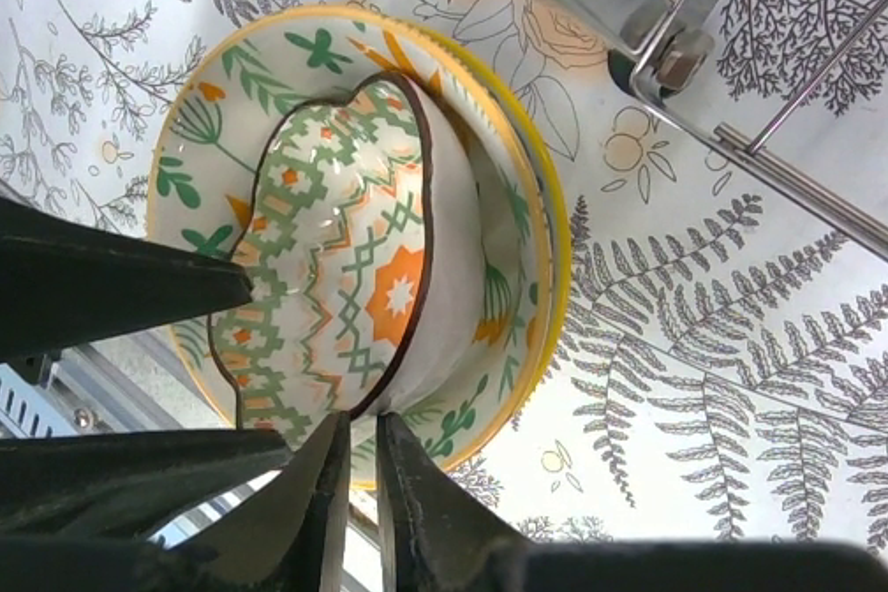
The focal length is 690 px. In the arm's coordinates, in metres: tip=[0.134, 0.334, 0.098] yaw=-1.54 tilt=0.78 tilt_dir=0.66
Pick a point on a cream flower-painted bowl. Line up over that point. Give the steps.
Cream flower-painted bowl: at (302, 53)
Going straight down, the gripper lands at: (508, 325)
Error right in the image ≈ -0.036 m
Error up in the image ≈ 0.079 m
Image right, in the arm's axes = (cos(yaw), sin(yaw)) = (cos(-1.54), sin(-1.54)) = (0.031, -1.000)
Image up, in the arm's axes = (-sin(yaw), cos(yaw)) = (1.000, 0.031)
Move = error right · image right + error up · image up = -0.036 · (0.031, -1.000) + 0.079 · (1.000, 0.031) = (0.078, 0.038) m
New position = tip + move = (0.134, 0.334) + (0.078, 0.038) = (0.212, 0.372) m
Length of the move = √(0.078² + 0.038²) = 0.087 m
Already lined up (within 0.02 m)? 0.087 ≥ 0.02, so no
